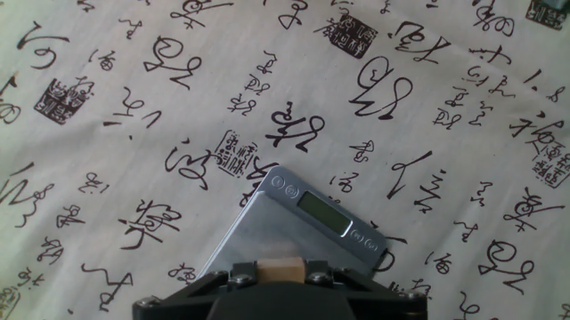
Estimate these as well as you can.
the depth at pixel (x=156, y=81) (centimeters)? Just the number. 31.4
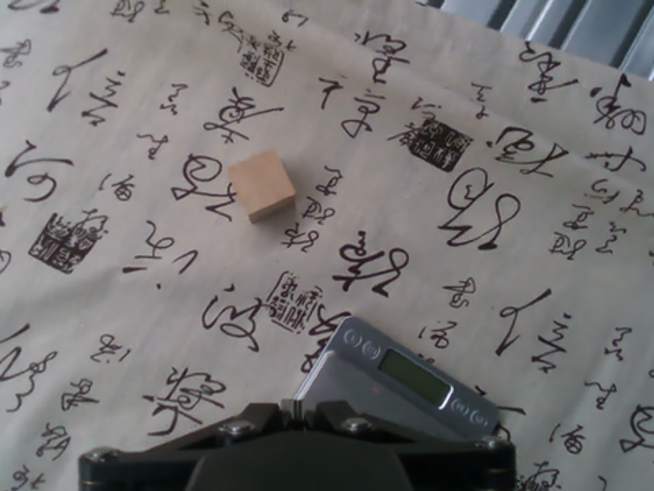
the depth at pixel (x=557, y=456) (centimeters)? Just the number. 36.7
